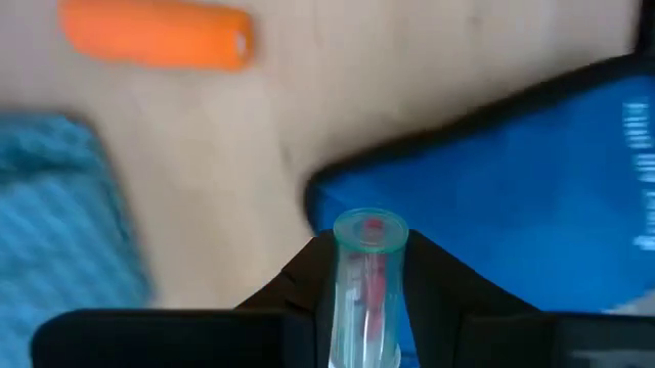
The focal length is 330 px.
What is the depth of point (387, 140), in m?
0.24
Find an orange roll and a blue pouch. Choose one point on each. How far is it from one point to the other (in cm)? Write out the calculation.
Orange roll: pixel (154, 37), depth: about 18.7 cm
Blue pouch: pixel (532, 194), depth: about 19.9 cm
Offset across the image: about 24.1 cm
Depth offset = 19.9 - 18.7 = 1.2 cm
Distance = sqrt(offset across the image^2 + depth offset^2) = sqrt(24.1^2 + 1.2^2) = 24.1 cm
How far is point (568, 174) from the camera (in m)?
0.20
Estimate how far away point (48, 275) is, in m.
0.23
